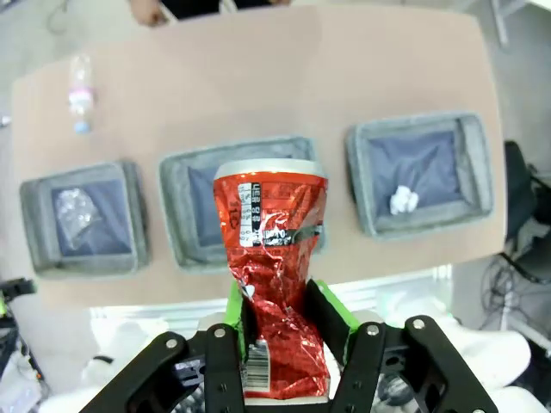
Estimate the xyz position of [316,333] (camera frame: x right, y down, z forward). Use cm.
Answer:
(1.9, 5.4, 13.7)

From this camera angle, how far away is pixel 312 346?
0.441 ft

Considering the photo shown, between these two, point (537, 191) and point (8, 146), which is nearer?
point (537, 191)

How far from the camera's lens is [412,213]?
2.044 ft

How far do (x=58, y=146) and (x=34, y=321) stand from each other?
71.51 inches

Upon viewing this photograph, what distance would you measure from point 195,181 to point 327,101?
305 millimetres

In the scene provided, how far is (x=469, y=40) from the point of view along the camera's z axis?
576mm

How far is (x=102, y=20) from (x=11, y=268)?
1.670 meters

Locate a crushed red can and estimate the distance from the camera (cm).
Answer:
[275,249], 11.9 cm

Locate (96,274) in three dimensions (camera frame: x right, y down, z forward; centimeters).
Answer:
(-35.6, 12.2, 56.0)

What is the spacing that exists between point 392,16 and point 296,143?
0.375m

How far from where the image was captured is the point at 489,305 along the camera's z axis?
1.654 m

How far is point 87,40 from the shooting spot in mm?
1356

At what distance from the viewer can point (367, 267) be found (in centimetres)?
64.7

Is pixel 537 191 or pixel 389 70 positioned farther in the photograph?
pixel 537 191

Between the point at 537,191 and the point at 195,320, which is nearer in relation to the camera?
the point at 195,320

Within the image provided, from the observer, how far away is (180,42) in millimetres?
569

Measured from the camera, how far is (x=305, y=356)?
132 millimetres
